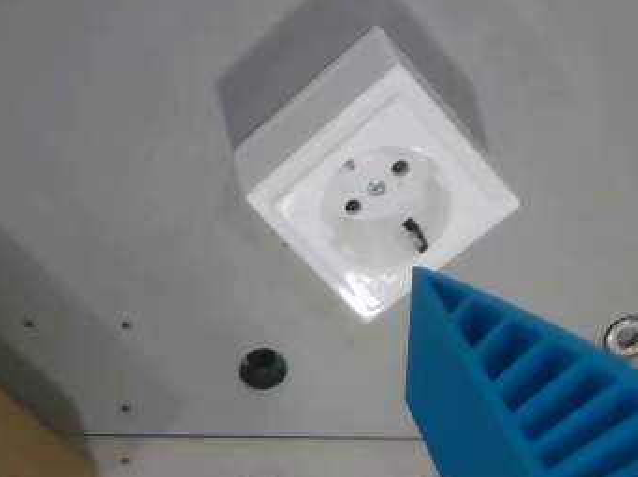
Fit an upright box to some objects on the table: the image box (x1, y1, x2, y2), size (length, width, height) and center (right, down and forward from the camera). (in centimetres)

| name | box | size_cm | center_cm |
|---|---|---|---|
| white power socket | [236, 28, 518, 322] | [6.3, 6.2, 4.8] | [1.5, -2.3, 37.4] |

